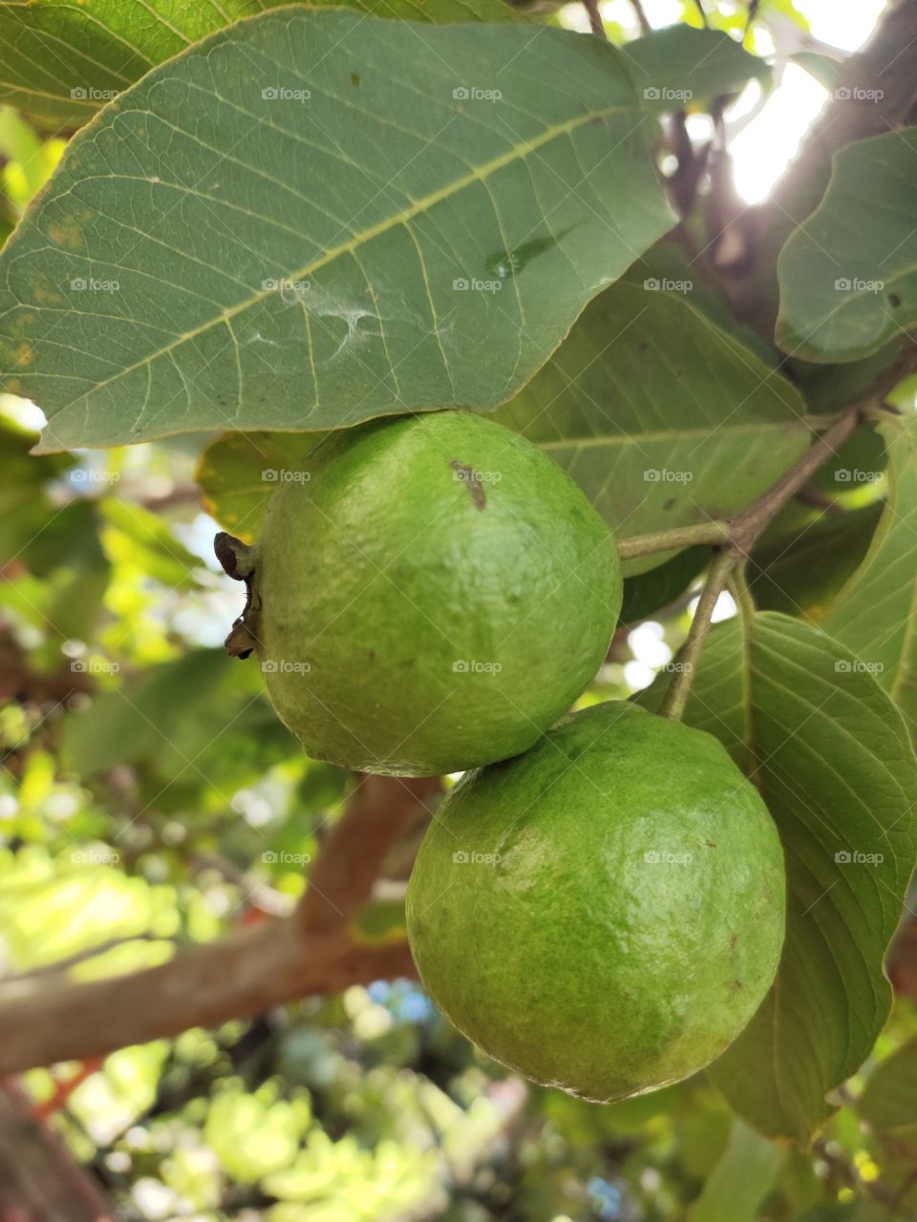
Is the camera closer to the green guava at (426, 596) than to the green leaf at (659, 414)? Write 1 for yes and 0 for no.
1
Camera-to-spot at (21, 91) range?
Around 30.2 cm
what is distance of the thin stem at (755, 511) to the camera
Around 29.6 cm
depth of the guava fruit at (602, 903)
Around 24.9 cm
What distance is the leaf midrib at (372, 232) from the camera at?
Around 25.4 cm
